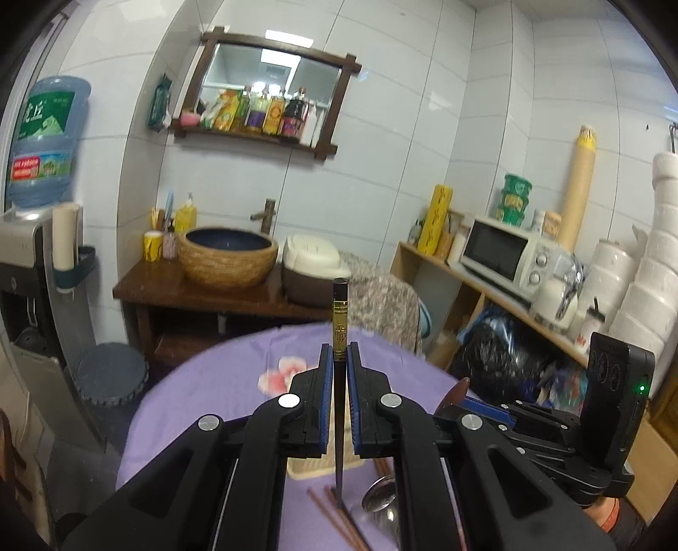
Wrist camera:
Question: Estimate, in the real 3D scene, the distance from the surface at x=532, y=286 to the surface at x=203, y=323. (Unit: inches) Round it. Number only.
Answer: 54

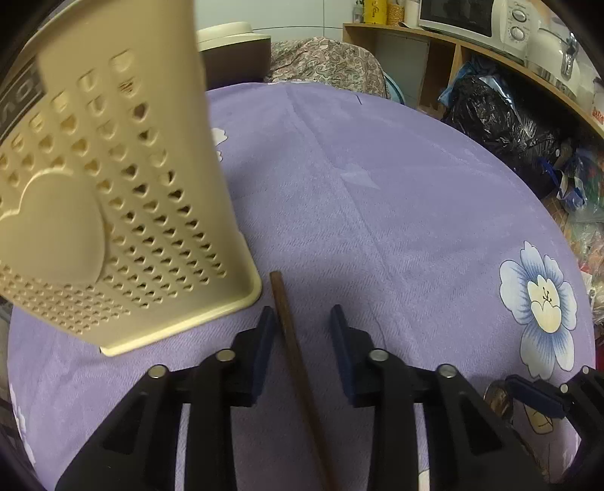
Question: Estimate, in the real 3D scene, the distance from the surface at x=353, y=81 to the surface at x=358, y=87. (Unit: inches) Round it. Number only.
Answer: 1

